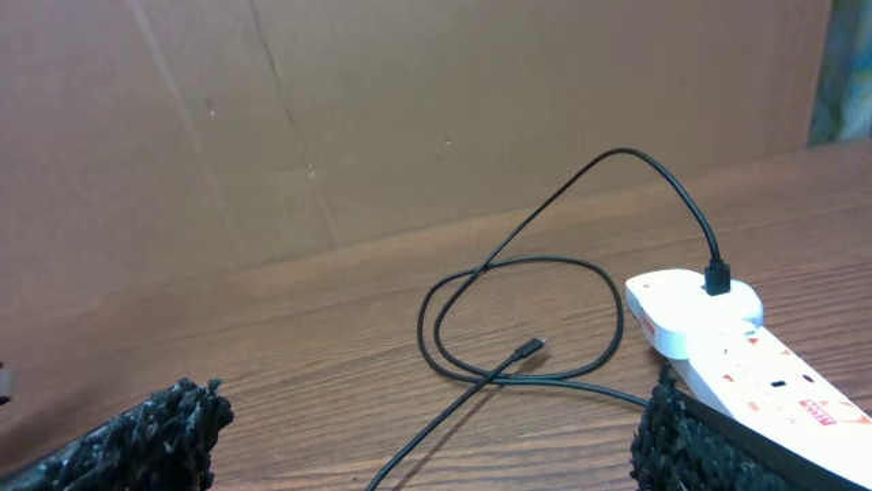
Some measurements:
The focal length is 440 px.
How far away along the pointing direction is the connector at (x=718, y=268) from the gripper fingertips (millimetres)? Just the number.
179
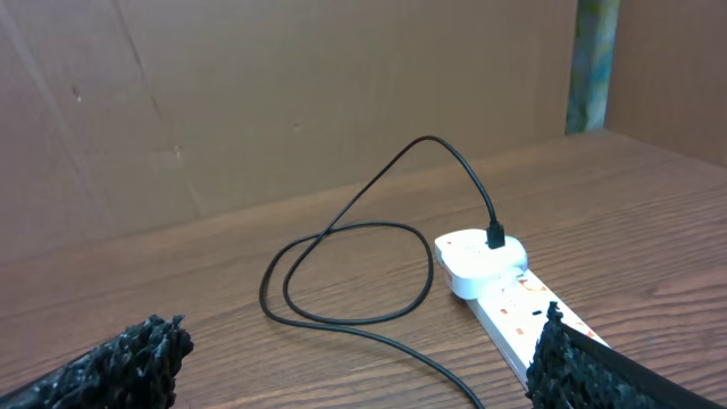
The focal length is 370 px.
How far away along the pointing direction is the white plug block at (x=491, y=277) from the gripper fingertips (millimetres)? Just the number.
182
